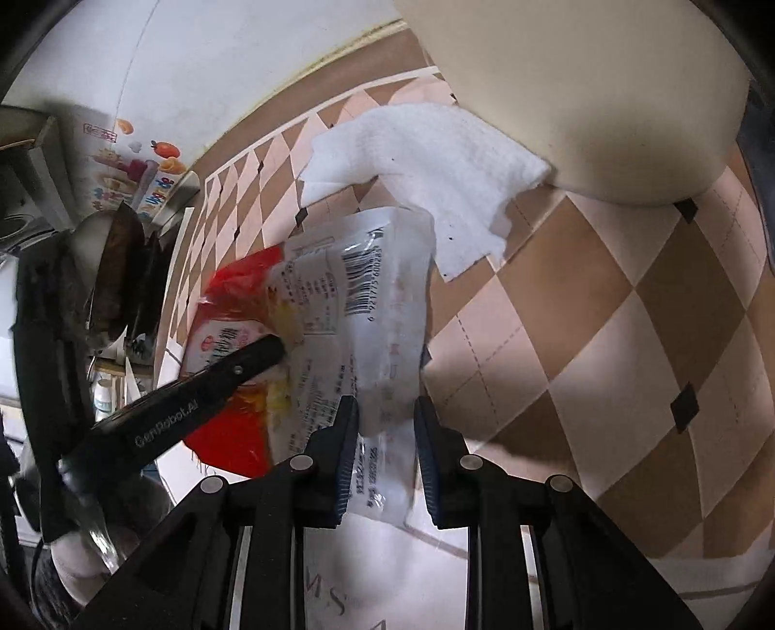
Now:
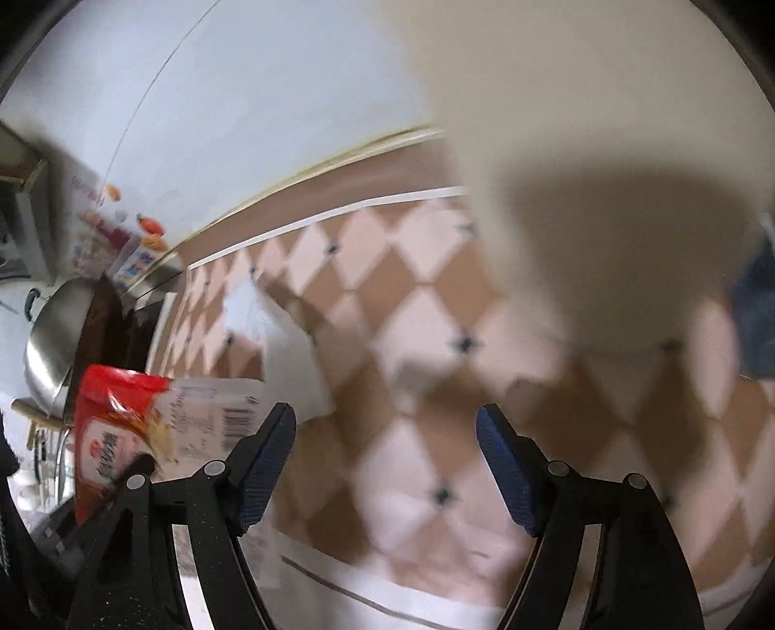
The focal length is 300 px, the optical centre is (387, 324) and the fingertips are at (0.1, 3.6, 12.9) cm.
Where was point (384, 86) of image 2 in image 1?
out of view
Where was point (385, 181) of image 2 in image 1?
[377, 65]
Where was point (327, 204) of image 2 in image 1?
[324, 95]
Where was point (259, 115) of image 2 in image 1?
[252, 26]
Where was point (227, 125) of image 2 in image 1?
[224, 41]
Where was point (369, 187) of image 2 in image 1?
[363, 73]
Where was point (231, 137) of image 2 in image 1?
[229, 51]
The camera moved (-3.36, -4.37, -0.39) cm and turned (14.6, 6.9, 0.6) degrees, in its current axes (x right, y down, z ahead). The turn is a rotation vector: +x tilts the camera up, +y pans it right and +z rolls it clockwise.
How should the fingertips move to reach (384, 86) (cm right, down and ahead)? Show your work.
In image 1: out of view, so can't triangulate
Depth by eye ~ 16.3 cm
Right of the camera ~ -0.2 cm
Down from the camera ~ -16.9 cm
From the fingertips = (right, down, depth) - fingertips = (-0.2, -16.9, 16.3) - (0.1, 3.6, 12.9) = (-0.3, -20.5, 3.4) cm
Is that point where the fingertips would close? no
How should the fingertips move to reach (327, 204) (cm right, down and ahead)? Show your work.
In image 1: (324, 95)
Lens distortion: too large to triangulate
Depth by eye ~ 26.8 cm
Right of the camera ~ -5.8 cm
Down from the camera ~ -11.6 cm
From the fingertips = (right, down, depth) - fingertips = (-5.8, -11.6, 26.8) - (0.1, 3.6, 12.9) = (-5.9, -15.2, 13.9) cm
Is that point where the fingertips would close? no
